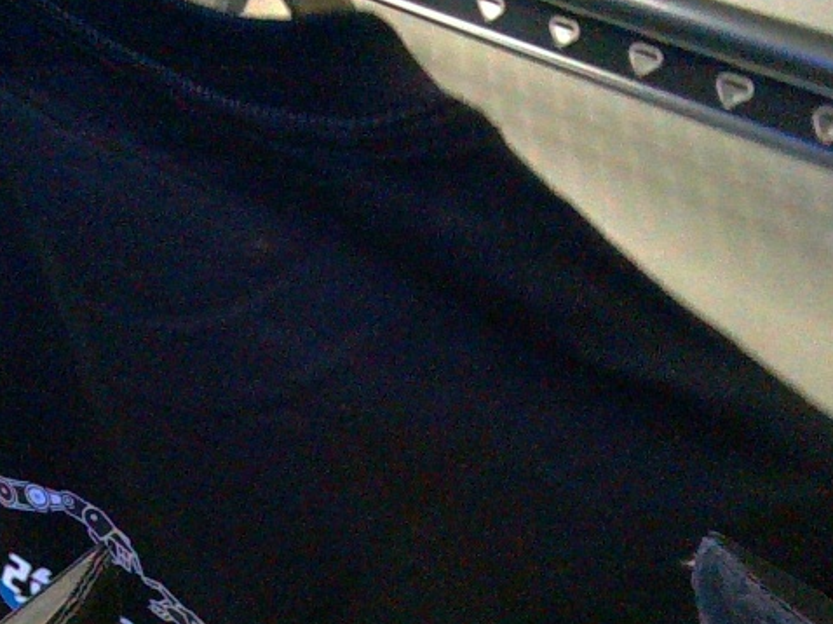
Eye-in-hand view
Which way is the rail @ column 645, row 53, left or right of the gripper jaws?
right
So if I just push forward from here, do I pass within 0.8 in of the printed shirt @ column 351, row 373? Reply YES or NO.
YES.
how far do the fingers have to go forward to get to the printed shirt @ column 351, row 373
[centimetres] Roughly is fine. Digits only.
7
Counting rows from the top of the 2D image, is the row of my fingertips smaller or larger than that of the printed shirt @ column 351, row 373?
Larger.
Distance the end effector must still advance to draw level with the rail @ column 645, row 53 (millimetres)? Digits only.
353
